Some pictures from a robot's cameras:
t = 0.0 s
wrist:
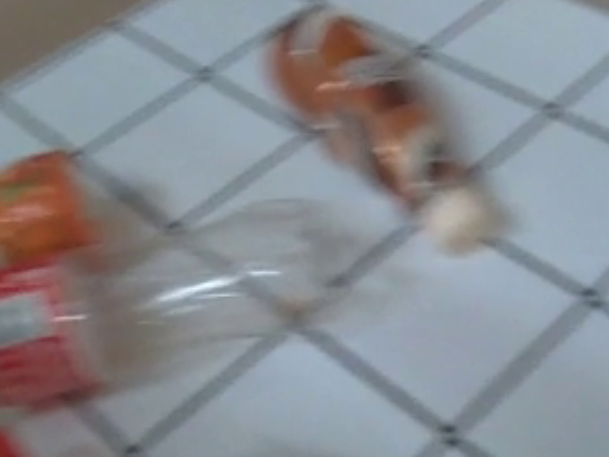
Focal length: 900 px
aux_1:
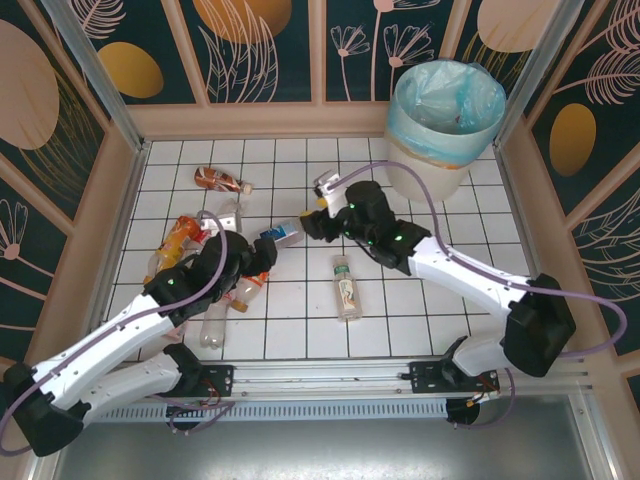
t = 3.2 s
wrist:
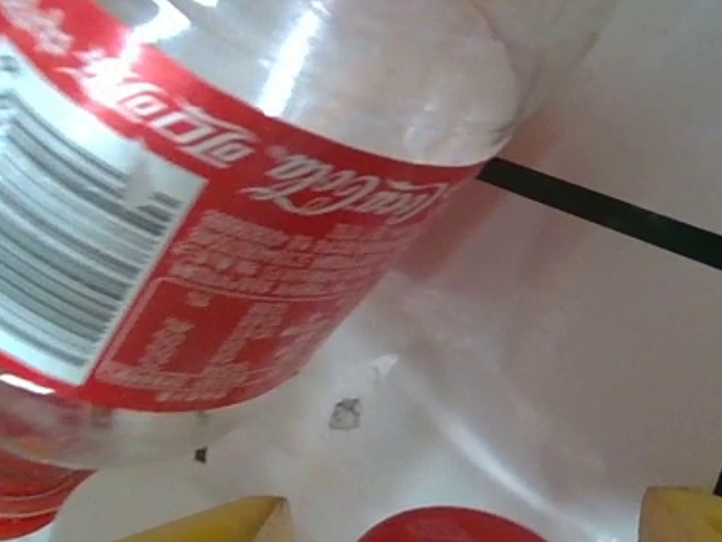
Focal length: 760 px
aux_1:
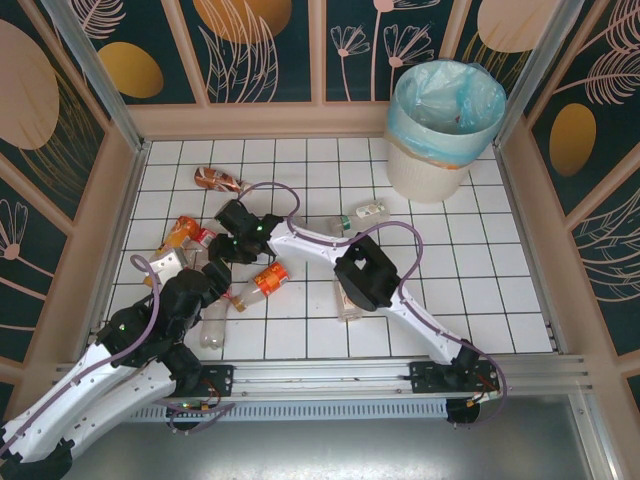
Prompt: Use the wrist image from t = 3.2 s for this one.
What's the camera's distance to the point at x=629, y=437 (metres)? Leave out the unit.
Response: 0.097

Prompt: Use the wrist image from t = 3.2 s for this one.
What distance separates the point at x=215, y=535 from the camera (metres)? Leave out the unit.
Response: 0.081

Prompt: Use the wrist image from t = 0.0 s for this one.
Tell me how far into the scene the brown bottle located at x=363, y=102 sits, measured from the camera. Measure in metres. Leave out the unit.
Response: 0.462

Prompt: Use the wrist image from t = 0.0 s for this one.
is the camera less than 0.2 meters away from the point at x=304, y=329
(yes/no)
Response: No.

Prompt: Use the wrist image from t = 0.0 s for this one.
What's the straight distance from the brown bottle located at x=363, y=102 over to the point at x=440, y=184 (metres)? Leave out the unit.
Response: 0.061

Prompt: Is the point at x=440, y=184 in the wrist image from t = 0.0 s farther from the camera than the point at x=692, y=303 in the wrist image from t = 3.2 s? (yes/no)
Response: Yes.

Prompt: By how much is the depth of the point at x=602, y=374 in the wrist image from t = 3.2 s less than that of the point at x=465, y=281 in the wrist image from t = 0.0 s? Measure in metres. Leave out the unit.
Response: 0.335

